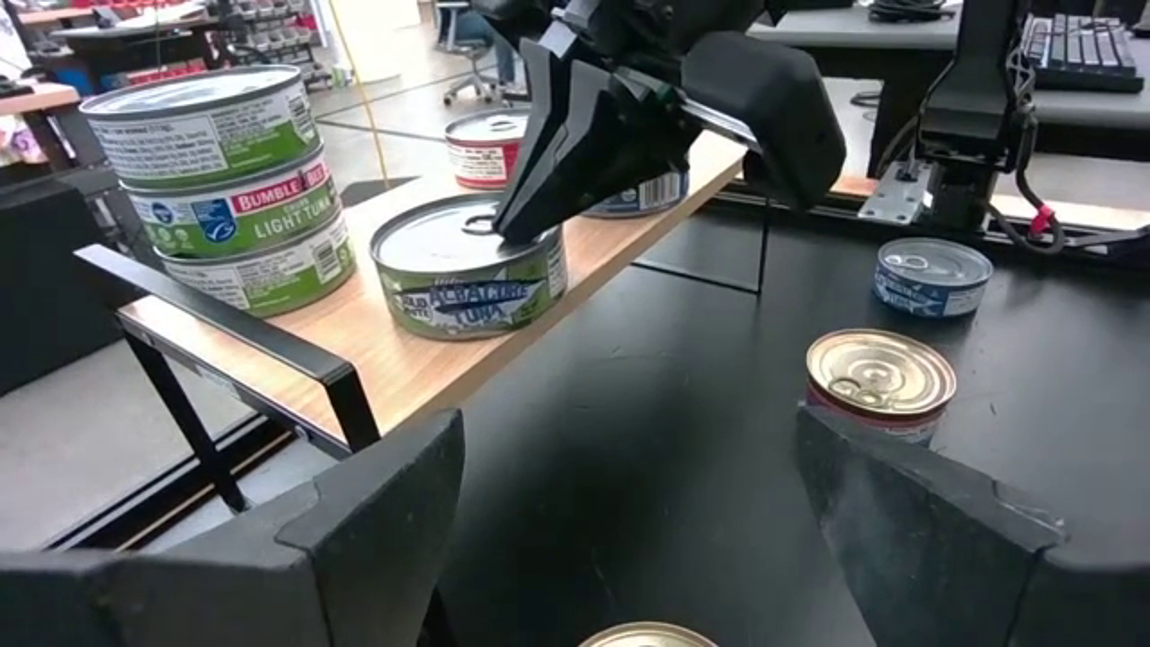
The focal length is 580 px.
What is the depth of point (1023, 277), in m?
0.516
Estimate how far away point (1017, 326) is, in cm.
46.1
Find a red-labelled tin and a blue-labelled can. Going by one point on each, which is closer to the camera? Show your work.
Red-labelled tin: at (486, 135), depth: about 39.0 cm
Blue-labelled can: at (665, 198), depth: about 33.6 cm
Depths: 33.6 < 39.0
Closer to the camera: blue-labelled can
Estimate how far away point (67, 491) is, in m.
1.452
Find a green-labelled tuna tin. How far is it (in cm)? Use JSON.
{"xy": [193, 132], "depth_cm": 22.9}
